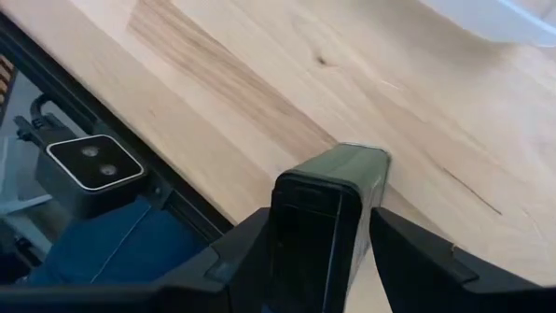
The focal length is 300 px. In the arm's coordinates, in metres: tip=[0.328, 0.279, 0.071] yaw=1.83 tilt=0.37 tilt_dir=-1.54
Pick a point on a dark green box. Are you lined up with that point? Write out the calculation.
Dark green box: pixel (326, 224)
Where the gripper would land: (327, 220)
Offset right in the image ≈ 0.002 m
Offset up in the image ≈ 0.001 m
Image right, in the arm's axes = (cos(yaw), sin(yaw)) = (cos(1.83), sin(1.83)) = (-0.256, 0.967)
Image up, in the arm's axes = (-sin(yaw), cos(yaw)) = (-0.967, -0.256)
Move = offset right · image right + offset up · image up = 0.002 · (-0.256, 0.967) + 0.001 · (-0.967, -0.256) = (-0.001, 0.002) m
Goal = tip + move = (0.328, 0.279) + (-0.001, 0.002) = (0.327, 0.281) m
Distance to move = √((-0.001)² + 0.002²) = 0.002 m
Lined up (within 0.02 m)? 0.002 < 0.02, so yes
